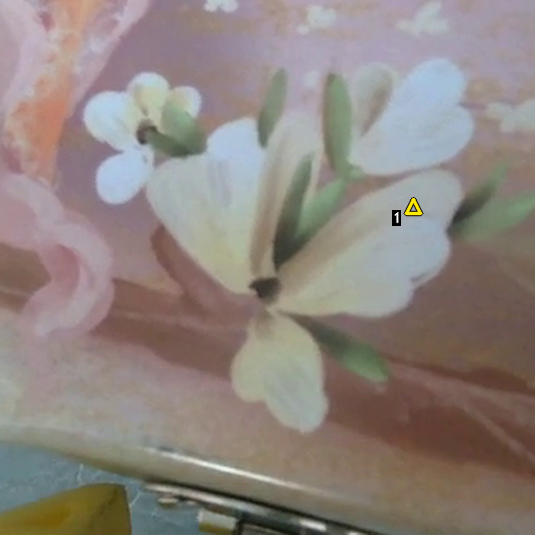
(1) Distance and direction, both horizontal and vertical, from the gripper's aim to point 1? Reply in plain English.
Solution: About 1.1 cm right and 5.3 cm up.
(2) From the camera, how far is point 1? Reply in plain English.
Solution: Approximately 5.6 cm.
